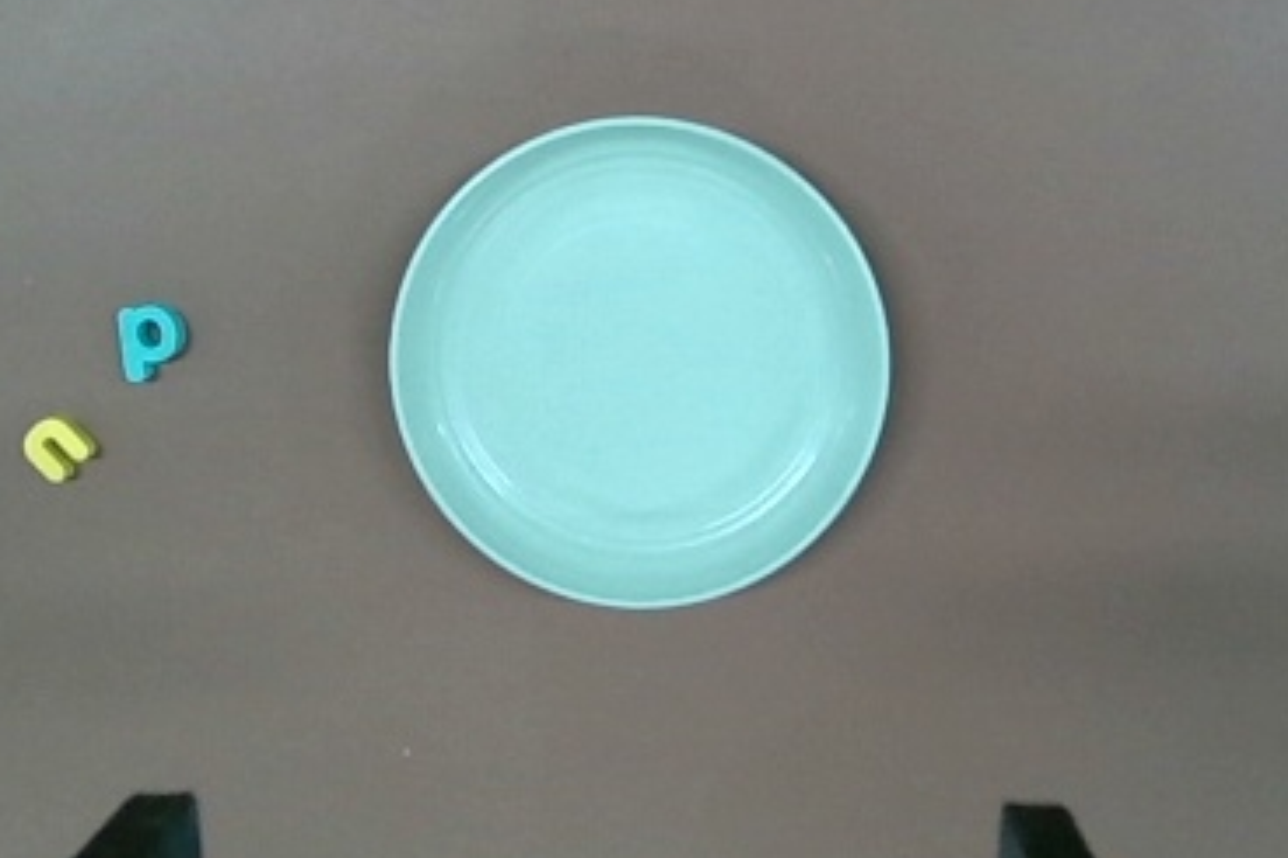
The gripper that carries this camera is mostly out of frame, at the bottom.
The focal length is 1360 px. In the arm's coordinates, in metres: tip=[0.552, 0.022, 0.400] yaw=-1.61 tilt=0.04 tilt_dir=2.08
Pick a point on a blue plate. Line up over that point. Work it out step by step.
Blue plate: pixel (642, 320)
Where the gripper would land: (699, 355)
Offset right in the picture ≈ -0.023 m
Offset up in the picture ≈ 0.015 m
Picture right, in the arm's axes = (cos(yaw), sin(yaw)) = (cos(-1.61), sin(-1.61)) = (-0.039, -0.999)
Picture up, in the arm's axes = (-sin(yaw), cos(yaw)) = (0.999, -0.039)
Move = offset right * picture right + offset up * picture up = -0.023 * (-0.039, -0.999) + 0.015 * (0.999, -0.039) = (0.016, 0.022) m
New position = tip + move = (0.552, 0.022) + (0.016, 0.022) = (0.568, 0.044) m
Distance to move = sqrt(0.016^2 + 0.022^2) = 0.027 m
Lined up to begin with (within 0.02 m)? 0.027 >= 0.02, so no
